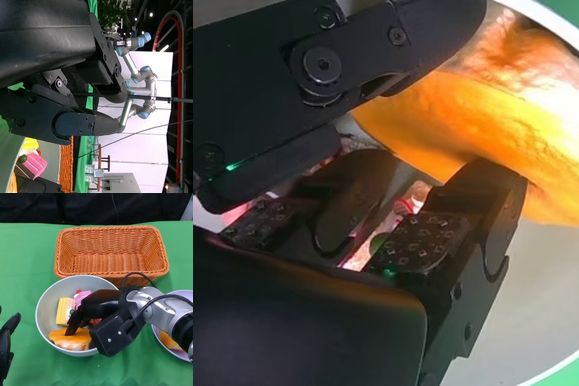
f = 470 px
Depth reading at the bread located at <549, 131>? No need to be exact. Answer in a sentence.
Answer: Seen from the camera, the bread located at <549, 131> lies at a depth of 13 cm.
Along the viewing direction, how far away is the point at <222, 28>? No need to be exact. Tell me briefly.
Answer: The scene depth at the point at <222, 28> is 7 cm.
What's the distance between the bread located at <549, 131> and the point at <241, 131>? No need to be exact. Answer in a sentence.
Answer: The point at <241, 131> lies at a distance from the bread located at <549, 131> of about 8 cm.
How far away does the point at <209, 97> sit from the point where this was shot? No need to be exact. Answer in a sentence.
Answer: The camera's distance to the point at <209, 97> comes out to 7 cm.
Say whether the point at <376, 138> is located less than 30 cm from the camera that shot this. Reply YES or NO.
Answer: YES.
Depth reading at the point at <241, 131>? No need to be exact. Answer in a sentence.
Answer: The camera's distance to the point at <241, 131> comes out to 8 cm.
